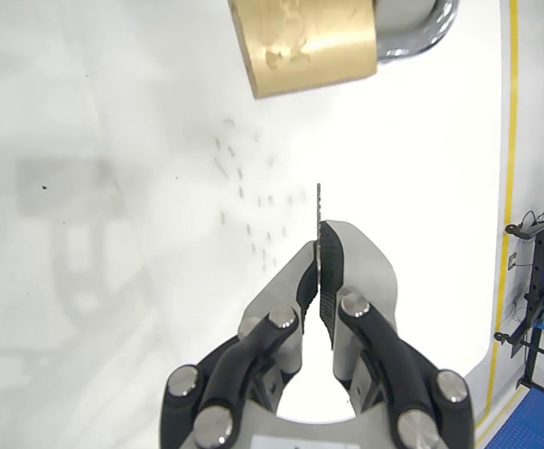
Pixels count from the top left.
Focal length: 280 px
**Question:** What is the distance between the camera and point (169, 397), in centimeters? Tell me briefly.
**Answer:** Point (169, 397) lies at roughly 7.1 cm from the camera.

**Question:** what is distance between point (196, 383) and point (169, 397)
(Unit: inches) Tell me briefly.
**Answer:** The estimated distance from point (169, 397) to point (196, 383) is 0.3 in.

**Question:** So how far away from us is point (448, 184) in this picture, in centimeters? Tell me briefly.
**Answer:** The range from the camera to point (448, 184) is 30.6 cm.

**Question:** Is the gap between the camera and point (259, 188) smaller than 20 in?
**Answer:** yep

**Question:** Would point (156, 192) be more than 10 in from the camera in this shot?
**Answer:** nope

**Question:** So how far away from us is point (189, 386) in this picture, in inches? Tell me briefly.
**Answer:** Point (189, 386) lies at roughly 2.8 in from the camera.

